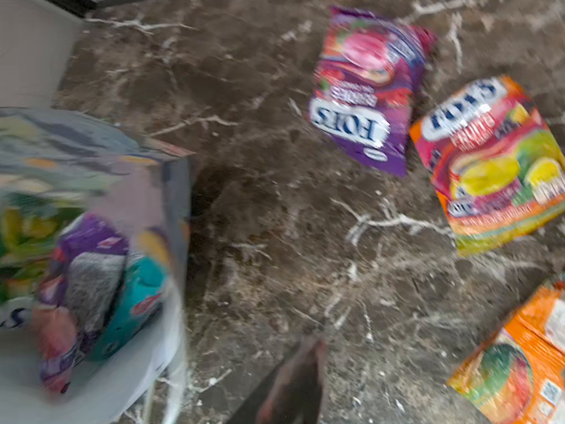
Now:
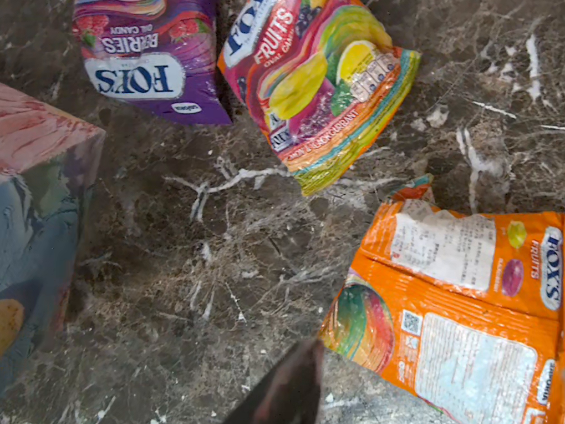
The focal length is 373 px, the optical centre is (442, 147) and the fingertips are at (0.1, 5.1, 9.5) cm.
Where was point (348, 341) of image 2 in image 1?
[481, 389]
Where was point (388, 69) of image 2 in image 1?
out of view
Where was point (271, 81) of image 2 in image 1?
[464, 162]
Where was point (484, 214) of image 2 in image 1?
out of view
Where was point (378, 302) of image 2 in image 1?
[525, 365]
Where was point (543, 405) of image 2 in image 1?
out of view
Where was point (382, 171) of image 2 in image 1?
[525, 255]
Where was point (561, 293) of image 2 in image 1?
out of view
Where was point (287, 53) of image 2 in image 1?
[480, 146]
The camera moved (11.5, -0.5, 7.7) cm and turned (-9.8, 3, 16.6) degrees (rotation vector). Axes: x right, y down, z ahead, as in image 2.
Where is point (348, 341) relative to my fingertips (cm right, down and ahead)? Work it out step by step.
In image 1: (481, 389)
Lens distortion: small
Without the rotation = (481, 389) rotated by (9.8, -3, -16.6) degrees = (512, 290)
Shift in x = 512 − 348 = 164 px
Pixels from centre = 512 − 442 = 70 px
Depth = (focal length × move right − pixels from centre × move ahead) / shift = (373 × 11.5 − 70 × 7.7) / 164 = (4289.5 − 539) / 164 = 3750.5 / 164 = 22.9 cm
Right of the camera ≈ -5.8 cm
Down from the camera ≈ 11.2 cm
Offset = (right, down, depth) − fingertips = (-5.8, 11.2, 22.9) − (0.1, 5.1, 9.5) = (-5.9, 6.1, 13.4) cm
Between the fingers? no
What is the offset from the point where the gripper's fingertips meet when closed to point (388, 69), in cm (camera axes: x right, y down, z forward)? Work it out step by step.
In image 1: out of view, so can't triangulate
Estimated depth ≈ 22.4 cm
Right of the camera ≈ -3.2 cm
Down from the camera ≈ -4.4 cm
Offset = (right, down, depth) − fingertips = (-3.2, -4.4, 22.4) − (0.1, 5.1, 9.5) = (-3.3, -9.5, 12.9) cm
Between the fingers? no
